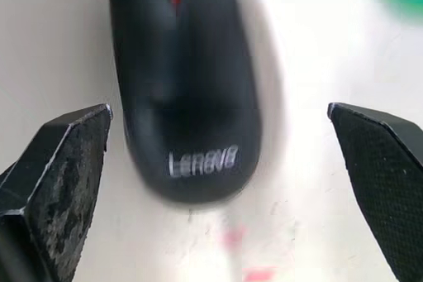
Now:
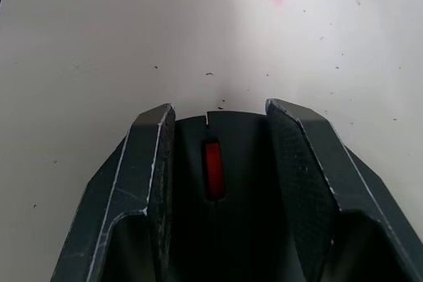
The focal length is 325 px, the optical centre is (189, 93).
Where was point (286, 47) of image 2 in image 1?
out of view
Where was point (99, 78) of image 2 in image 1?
out of view
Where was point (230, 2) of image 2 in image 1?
out of view
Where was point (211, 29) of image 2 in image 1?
out of view
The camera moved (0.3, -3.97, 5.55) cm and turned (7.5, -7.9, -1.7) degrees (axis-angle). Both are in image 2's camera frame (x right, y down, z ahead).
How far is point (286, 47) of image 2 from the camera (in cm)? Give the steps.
Same point in image 1: out of view, so can't triangulate
Estimated depth ≈ 12.3 cm
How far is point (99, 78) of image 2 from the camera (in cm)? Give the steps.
Same point in image 1: out of view, so can't triangulate
Estimated depth ≈ 12.5 cm
